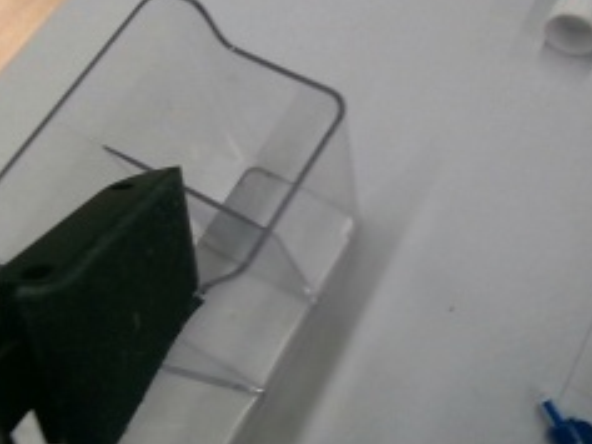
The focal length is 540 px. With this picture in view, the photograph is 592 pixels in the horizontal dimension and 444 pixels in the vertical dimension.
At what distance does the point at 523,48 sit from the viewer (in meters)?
0.244

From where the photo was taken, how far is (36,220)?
0.834ft

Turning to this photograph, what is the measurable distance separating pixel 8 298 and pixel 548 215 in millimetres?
201

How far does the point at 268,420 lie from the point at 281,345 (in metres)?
0.029

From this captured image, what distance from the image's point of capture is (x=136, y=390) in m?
0.086

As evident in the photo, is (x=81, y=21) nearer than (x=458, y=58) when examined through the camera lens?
No

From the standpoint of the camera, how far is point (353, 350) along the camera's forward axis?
20.9 centimetres

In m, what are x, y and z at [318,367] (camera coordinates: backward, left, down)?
(-0.209, -0.009, 0.057)

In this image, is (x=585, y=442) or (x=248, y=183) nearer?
(x=585, y=442)

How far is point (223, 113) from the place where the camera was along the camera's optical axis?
26.0 centimetres

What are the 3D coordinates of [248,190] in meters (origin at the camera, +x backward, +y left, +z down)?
(-0.242, 0.019, -0.013)

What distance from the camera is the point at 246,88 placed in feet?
0.863

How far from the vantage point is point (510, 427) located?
0.612 feet

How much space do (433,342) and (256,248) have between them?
0.081 m

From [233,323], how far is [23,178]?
122mm

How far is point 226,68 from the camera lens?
26.9 centimetres

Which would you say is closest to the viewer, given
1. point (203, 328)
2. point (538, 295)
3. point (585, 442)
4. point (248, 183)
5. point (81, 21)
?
point (585, 442)

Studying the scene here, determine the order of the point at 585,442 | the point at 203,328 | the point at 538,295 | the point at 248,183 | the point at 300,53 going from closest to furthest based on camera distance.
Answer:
1. the point at 585,442
2. the point at 538,295
3. the point at 203,328
4. the point at 248,183
5. the point at 300,53

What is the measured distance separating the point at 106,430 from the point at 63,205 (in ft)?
0.638

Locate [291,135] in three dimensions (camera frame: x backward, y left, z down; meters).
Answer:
(-0.249, 0.001, -0.039)

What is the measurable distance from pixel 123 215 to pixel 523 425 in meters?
0.166

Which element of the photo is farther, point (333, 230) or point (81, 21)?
point (81, 21)

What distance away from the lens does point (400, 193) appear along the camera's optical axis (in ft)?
0.752
